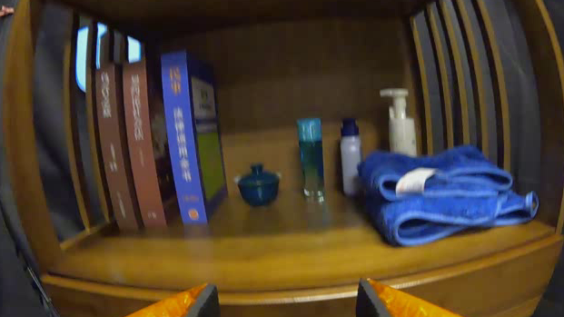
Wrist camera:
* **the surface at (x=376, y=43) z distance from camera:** 20.3 inches
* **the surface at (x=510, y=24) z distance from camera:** 24.4 inches
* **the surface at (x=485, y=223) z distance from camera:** 9.5 inches
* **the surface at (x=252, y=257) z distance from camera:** 10.7 inches
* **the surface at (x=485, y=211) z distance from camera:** 9.3 inches
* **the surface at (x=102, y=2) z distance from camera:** 11.7 inches
